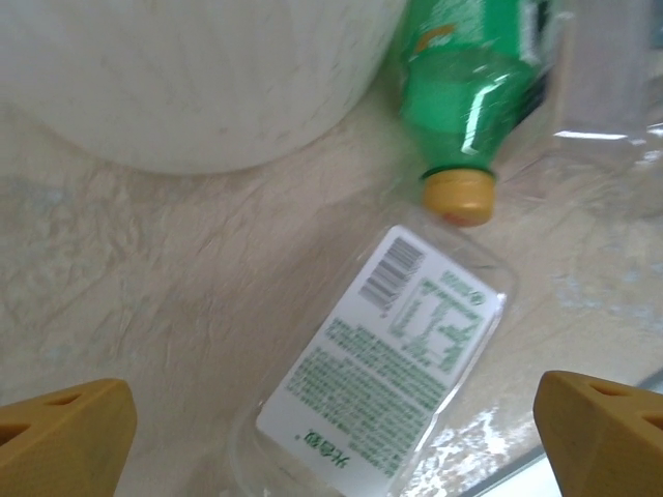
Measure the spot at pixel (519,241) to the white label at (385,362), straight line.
10cm
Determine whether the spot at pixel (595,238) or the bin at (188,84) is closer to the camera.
the bin at (188,84)
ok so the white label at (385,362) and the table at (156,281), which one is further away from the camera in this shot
the table
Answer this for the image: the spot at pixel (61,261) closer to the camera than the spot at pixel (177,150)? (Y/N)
N
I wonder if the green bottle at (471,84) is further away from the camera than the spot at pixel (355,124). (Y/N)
N
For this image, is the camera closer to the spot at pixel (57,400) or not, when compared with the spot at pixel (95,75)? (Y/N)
Y
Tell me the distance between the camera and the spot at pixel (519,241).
20cm
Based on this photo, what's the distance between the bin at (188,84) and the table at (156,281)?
10cm
